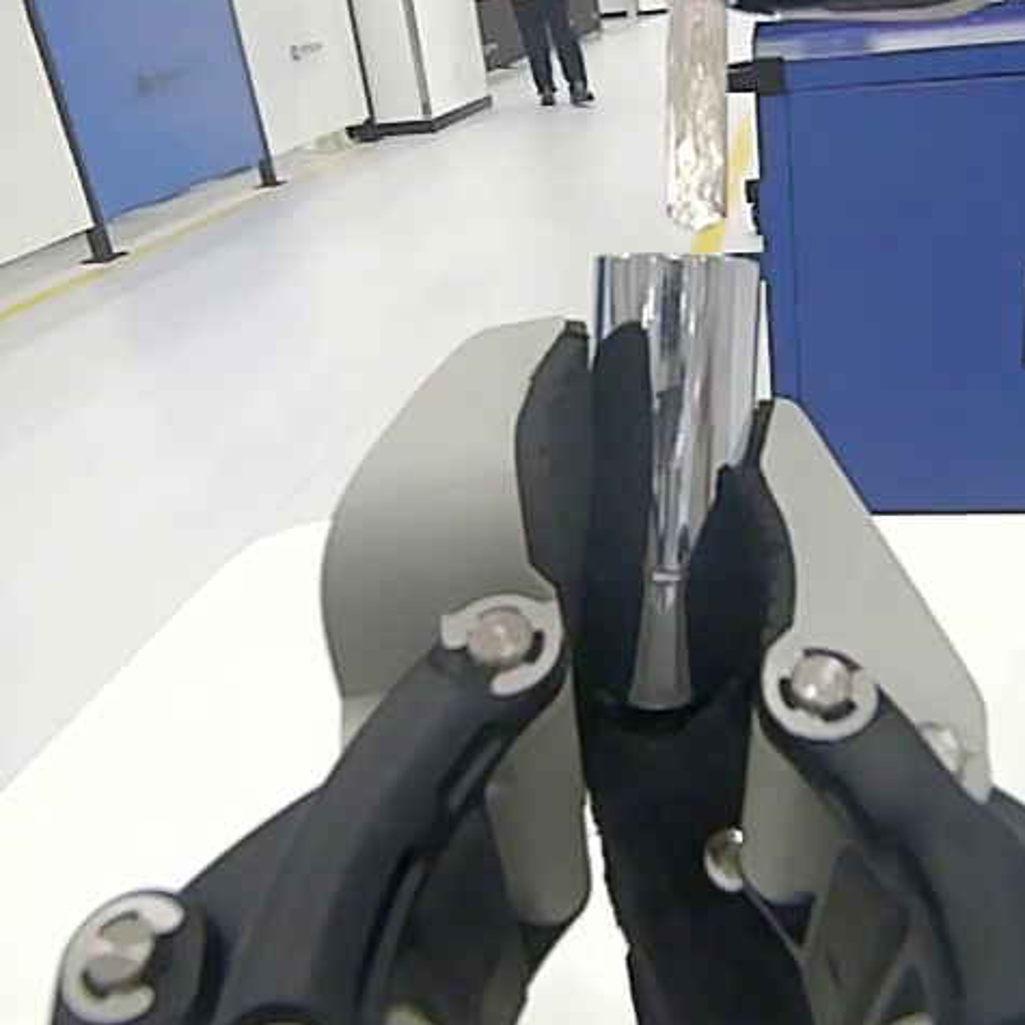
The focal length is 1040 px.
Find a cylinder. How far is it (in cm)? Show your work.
Pixel: (691, 309)
Edge pixels: (677, 255), (677, 706)
Size in pixels = 706 - 255 = 451 px
Actual size ≈ 4.7 cm
Distance from the camera = focal length * actual size / size in pixels = 1040 * 4.7 / 451 = 10.8 cm
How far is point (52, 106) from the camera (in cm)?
388.9
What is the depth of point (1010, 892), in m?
0.071
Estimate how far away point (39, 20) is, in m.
3.839
